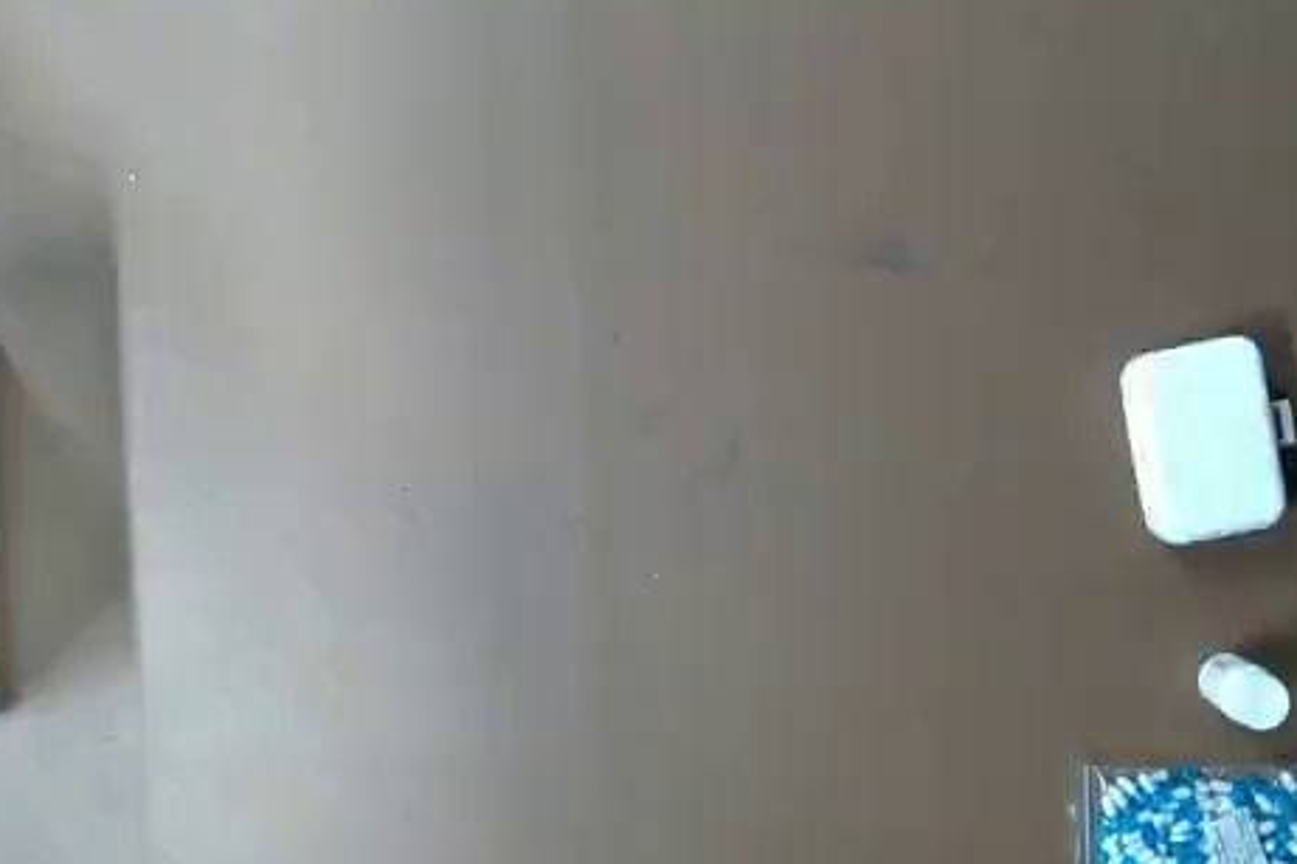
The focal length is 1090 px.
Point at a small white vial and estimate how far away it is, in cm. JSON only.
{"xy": [1253, 696], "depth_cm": 59.9}
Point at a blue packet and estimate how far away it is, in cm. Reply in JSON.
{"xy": [1177, 837], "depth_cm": 64.3}
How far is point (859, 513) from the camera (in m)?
0.641
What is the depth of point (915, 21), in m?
0.622
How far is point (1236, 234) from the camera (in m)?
0.626
